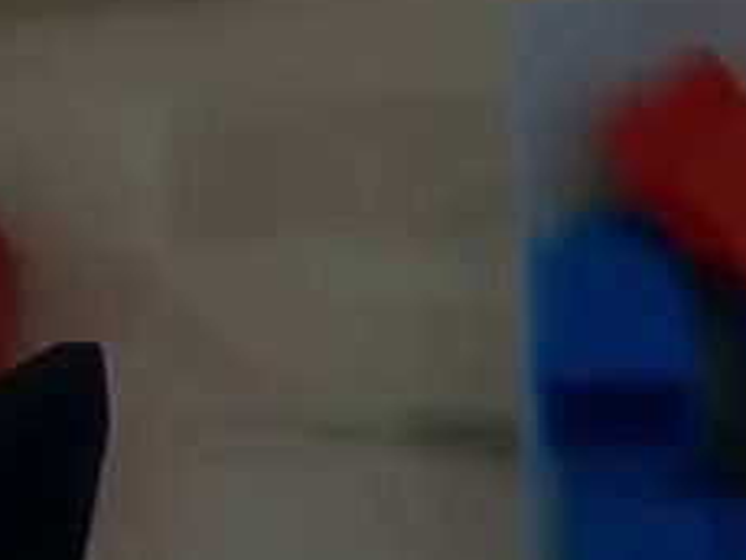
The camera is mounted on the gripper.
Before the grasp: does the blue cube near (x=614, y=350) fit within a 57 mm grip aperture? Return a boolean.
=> true
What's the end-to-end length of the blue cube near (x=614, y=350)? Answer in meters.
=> 0.062
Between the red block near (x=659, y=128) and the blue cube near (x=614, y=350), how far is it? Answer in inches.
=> 2.1
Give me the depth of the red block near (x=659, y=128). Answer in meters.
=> 0.240
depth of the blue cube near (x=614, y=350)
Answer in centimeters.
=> 21.9
